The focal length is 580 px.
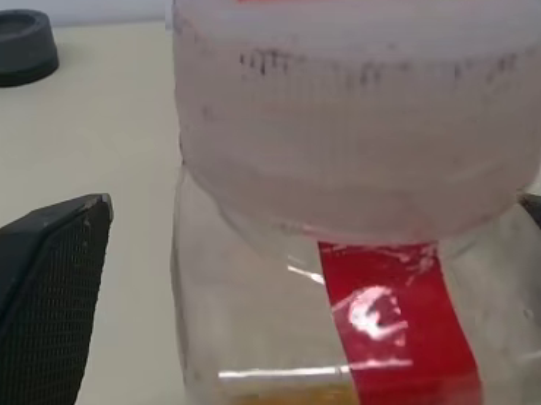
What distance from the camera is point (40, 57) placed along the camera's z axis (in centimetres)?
40.9

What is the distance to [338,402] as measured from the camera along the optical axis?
0.239ft

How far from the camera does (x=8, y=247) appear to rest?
0.237 ft

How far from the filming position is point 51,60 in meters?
0.416

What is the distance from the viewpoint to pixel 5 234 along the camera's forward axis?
76 mm
